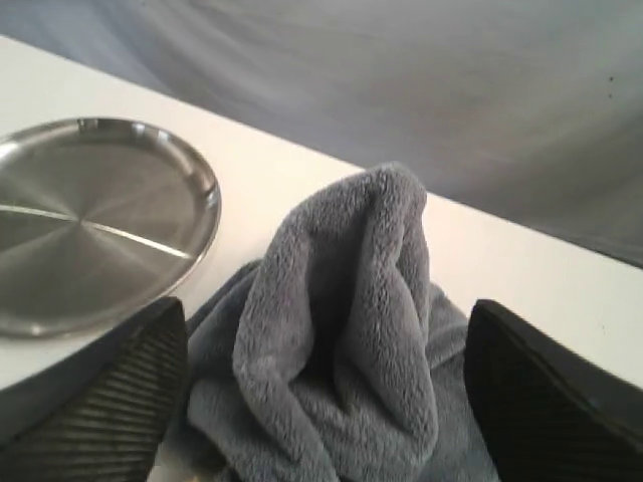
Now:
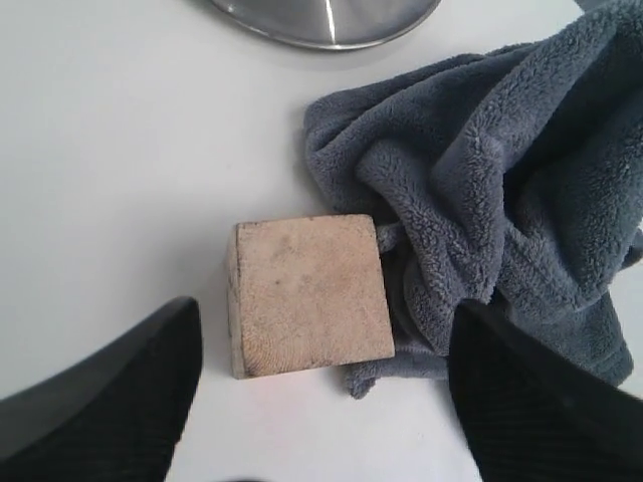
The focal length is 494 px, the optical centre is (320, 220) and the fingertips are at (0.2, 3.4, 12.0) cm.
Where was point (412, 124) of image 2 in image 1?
[214, 356]
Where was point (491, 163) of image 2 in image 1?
[266, 382]
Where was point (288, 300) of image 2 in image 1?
out of view
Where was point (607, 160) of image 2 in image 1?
[363, 326]
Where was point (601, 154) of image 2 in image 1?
[357, 322]
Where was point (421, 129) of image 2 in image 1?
[223, 356]
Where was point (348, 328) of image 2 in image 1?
out of view
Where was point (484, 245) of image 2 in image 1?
[300, 457]
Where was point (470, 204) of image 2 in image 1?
[270, 426]
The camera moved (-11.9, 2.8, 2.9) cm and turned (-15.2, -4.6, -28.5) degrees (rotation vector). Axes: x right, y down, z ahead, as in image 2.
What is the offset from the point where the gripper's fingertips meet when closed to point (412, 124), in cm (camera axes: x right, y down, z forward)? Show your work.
Match in image 1: (214, 356)
Lens distortion: small
Without the rotation = (214, 356) rotated by (15.2, 4.6, 28.5) degrees = (237, 171)
Shift in x = 237 - 412 = -175 px
Pixels from centre = 237 - 320 = -83 px
Depth = (focal length * move right - pixels from centre * move ahead) / shift = (494 * (-11.9) - (-83) * 2.9) / (-175) = (-5878.6 - (-240.7)) / (-175) = -5637.9 / (-175) = 32.2 cm
Right of the camera = (x - centre x) * depth / focal length = (412 - 320) * 32.2 / 494 = 6.0 cm
Down from the camera = (y - centre y) * depth / focal length = (124 - 220) * 32.2 / 494 = -6.3 cm
From the fingertips = (right, down, depth) - fingertips = (6.0, -6.3, 32.2) - (0.2, 3.4, 12.0) = (5.8, -9.7, 20.2) cm
If I closed now, would that point be between the fingertips? no
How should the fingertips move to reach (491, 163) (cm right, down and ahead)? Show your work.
Match in image 1: (266, 382)
Lens distortion: small
Without the rotation = (266, 382) rotated by (15.2, 4.6, 28.5) degrees = (270, 217)
Shift in x = 270 - 491 = -221 px
Pixels from centre = 270 - 320 = -50 px
Depth = (focal length * move right - pixels from centre * move ahead) / shift = (494 * (-11.9) - (-50) * 2.9) / (-221) = (-5878.6 - (-145)) / (-221) = -5733.6 / (-221) = 25.9 cm
Right of the camera = (x - centre x) * depth / focal length = (491 - 320) * 25.9 / 494 = 9.0 cm
Down from the camera = (y - centre y) * depth / focal length = (163 - 220) * 25.9 / 494 = -3.0 cm
From the fingertips = (right, down, depth) - fingertips = (9.0, -3.0, 25.9) - (0.2, 3.4, 12.0) = (8.8, -6.4, 13.9) cm
If I closed now, would that point be between the fingertips? no
